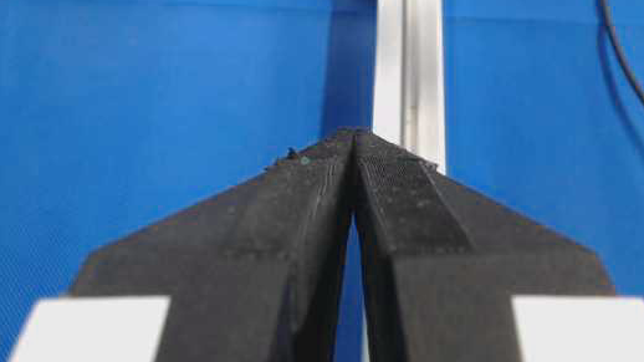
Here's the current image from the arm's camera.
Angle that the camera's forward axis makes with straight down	32°
